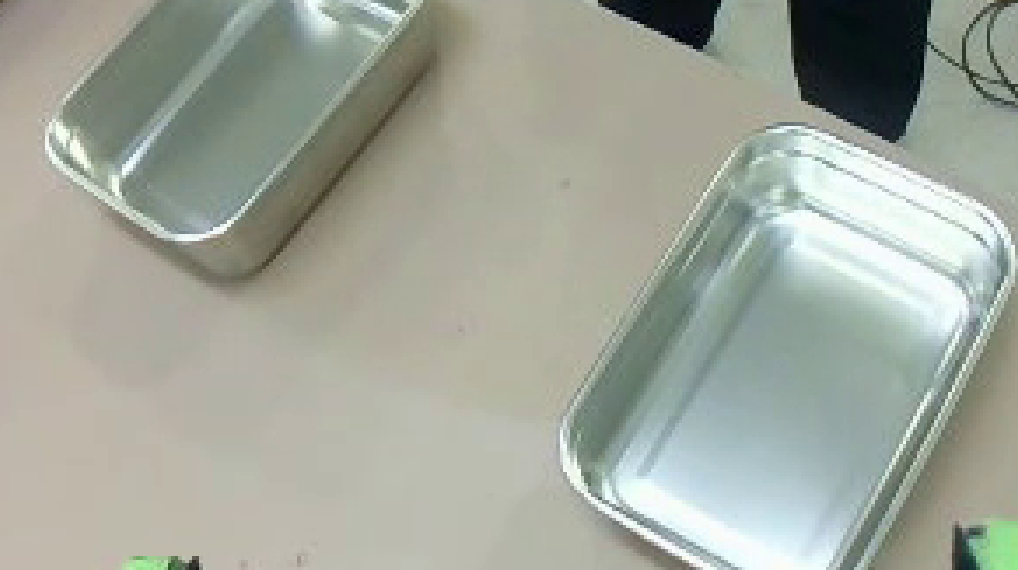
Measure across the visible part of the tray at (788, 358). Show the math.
Real size ≈ 13.4 cm
Edge pixels: (645, 285), (935, 439)
Size in the image = sqrt((935 - 645)^2 + (439 - 285)^2) = 328 px
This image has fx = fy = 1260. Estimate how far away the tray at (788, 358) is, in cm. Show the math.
Distance = focal length * real size / size in the image = 1260 * 13.4 / 328 = 51.5 cm
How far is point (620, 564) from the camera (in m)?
0.505
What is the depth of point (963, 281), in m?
0.524
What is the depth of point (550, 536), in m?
0.514
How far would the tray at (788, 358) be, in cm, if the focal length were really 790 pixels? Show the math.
Distance = focal length * real size / size in the image = 790 * 13.4 / 328 = 32.3 cm
